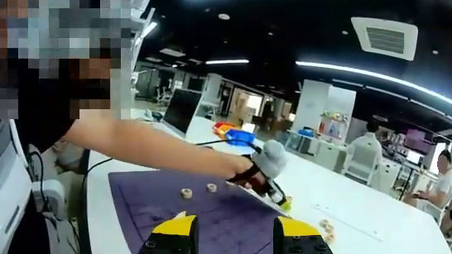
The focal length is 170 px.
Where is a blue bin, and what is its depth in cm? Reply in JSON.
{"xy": [236, 137], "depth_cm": 105.7}
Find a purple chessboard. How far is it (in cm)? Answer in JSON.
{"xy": [236, 222], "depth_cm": 35.0}
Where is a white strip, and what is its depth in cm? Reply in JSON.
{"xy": [319, 64], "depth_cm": 362.6}
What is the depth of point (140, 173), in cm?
43.5
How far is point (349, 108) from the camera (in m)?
3.419
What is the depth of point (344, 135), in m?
3.431
